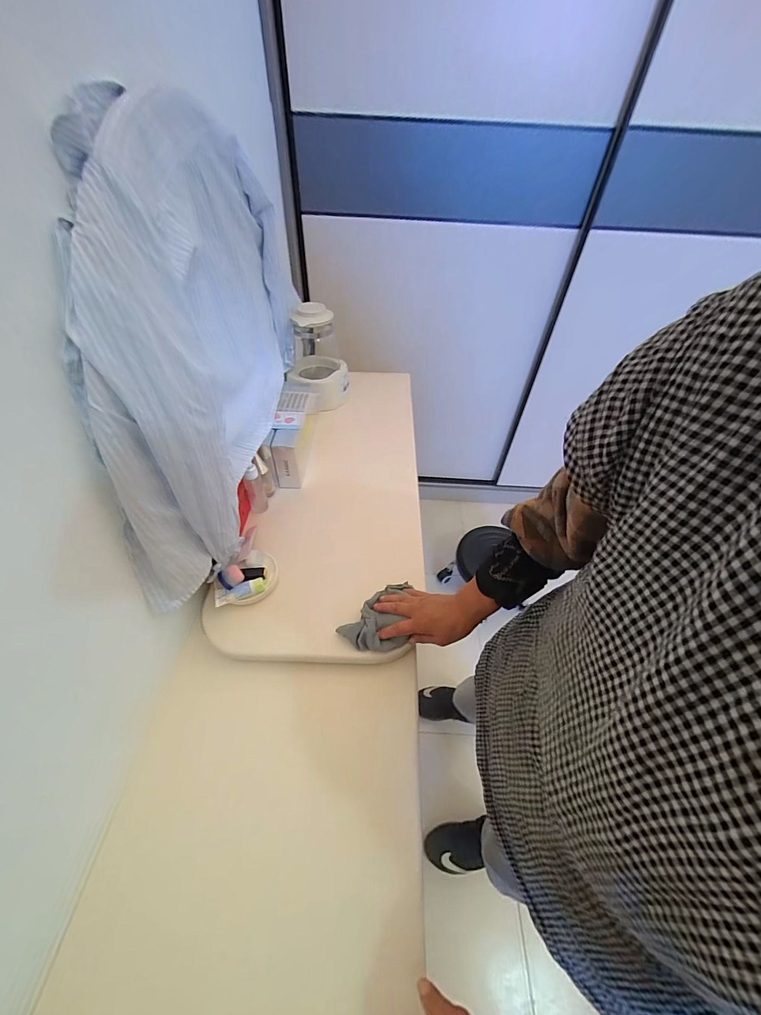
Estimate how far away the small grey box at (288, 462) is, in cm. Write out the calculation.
Opposite edges: (284, 428), (287, 489)
True size ≈ 13.7 cm
Size in the image = sqrt((287 - 284)^2 + (489 - 428)^2) = 61 px
Focal length ≈ 360 px
Distance = focal length * true size / size in the image = 360 * 13.7 / 61 = 80.9 cm
